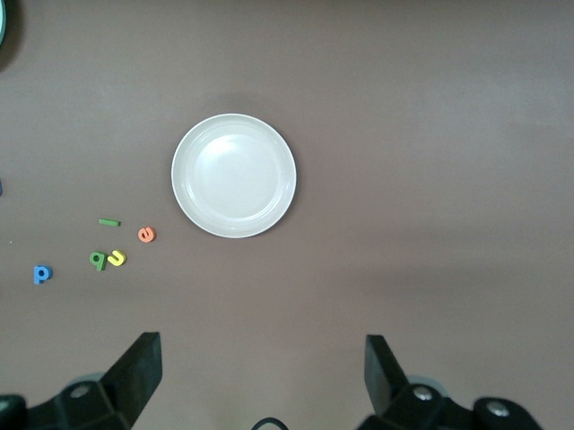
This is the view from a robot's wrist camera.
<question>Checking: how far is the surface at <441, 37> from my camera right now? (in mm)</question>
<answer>542 mm.</answer>
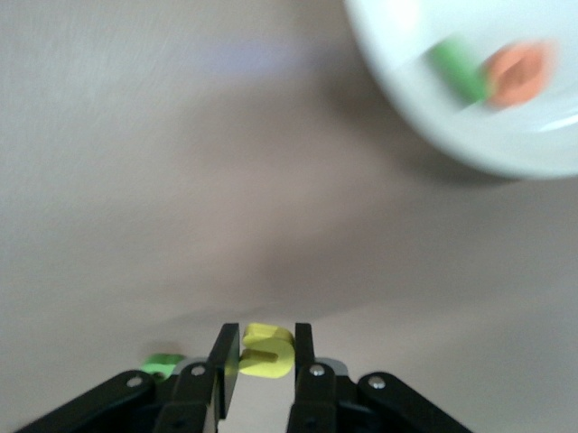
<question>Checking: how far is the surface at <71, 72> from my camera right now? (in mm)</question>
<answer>144 mm.</answer>
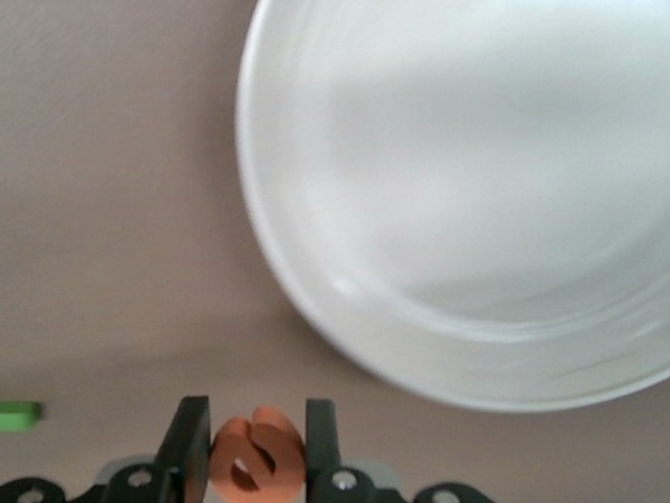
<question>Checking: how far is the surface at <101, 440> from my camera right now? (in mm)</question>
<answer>240 mm.</answer>
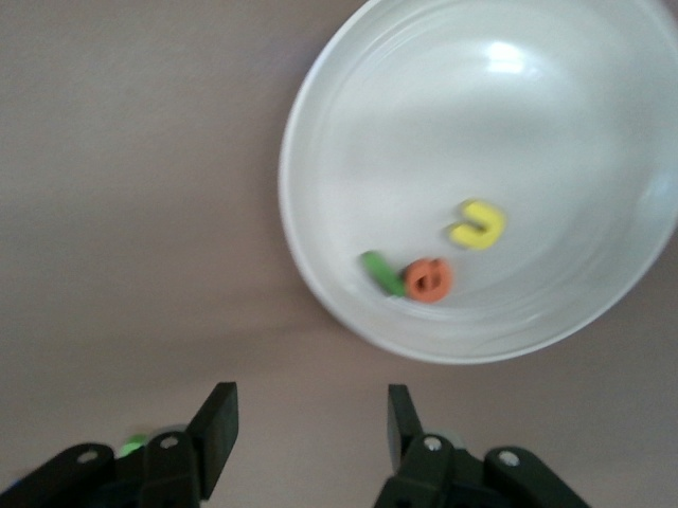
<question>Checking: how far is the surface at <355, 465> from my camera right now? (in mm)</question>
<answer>295 mm.</answer>
